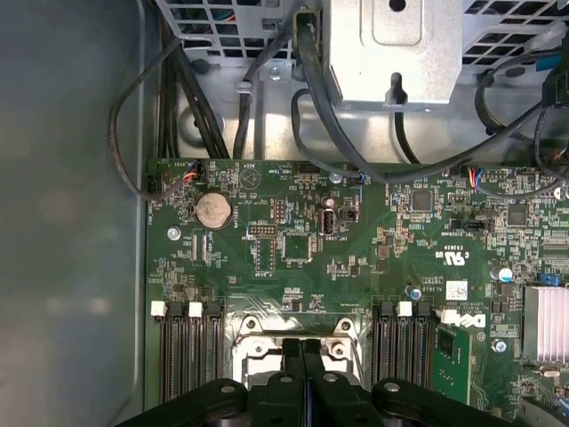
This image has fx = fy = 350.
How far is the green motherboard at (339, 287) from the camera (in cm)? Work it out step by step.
Physical size: about 22.5 cm
Endpoints: (147, 281), (524, 294)
Size in the image = sqrt((524 - 147)^2 + (294 - 281)^2) = 377 px
Depth = focal length * physical size / size in the image = 350 * 22.5 / 377 = 20.9 cm
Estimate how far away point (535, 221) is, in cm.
21.0
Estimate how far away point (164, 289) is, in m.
0.21
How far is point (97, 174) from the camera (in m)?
0.15
